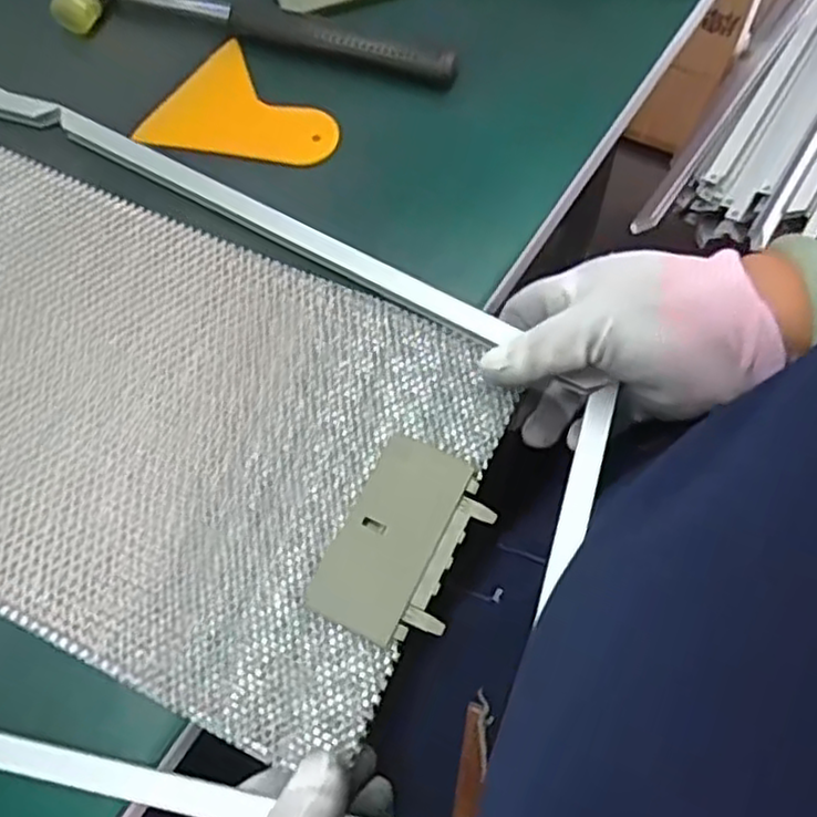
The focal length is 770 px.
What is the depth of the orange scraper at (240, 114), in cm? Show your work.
Edges: (198, 67), (321, 163)
True size ≈ 8.7 cm
Size in the image = √((321 − 198)² + (163 − 67)²) = 156 px
Distance = focal length × true size ÷ size in the image = 770 × 8.7 ÷ 156 = 42.9 cm
